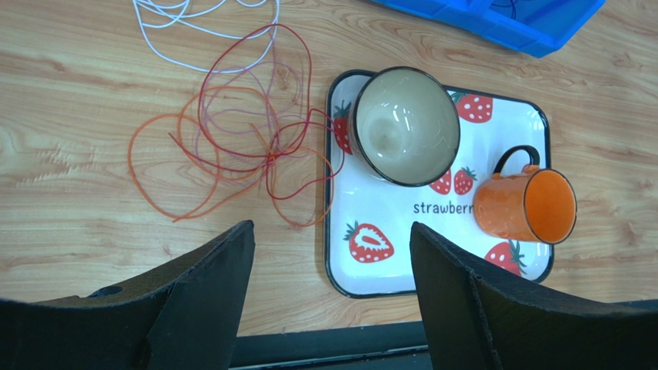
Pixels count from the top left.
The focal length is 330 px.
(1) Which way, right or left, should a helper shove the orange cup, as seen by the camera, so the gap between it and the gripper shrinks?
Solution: left
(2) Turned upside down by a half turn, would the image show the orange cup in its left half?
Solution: yes
